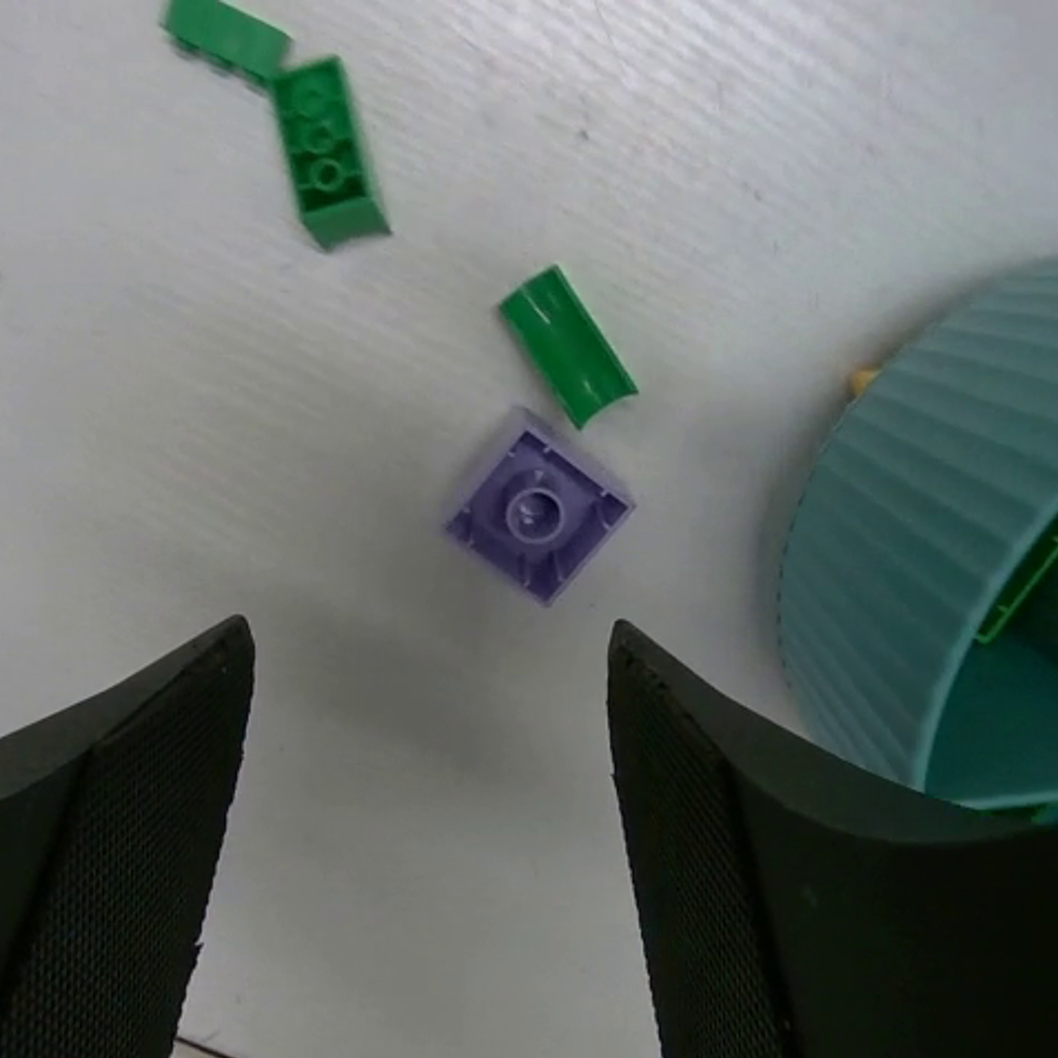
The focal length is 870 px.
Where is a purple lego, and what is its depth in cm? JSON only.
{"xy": [535, 511], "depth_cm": 19.6}
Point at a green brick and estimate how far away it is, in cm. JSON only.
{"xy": [327, 160], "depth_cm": 17.5}
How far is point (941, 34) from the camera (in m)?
0.179
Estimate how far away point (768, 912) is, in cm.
7.0
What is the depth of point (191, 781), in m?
0.117
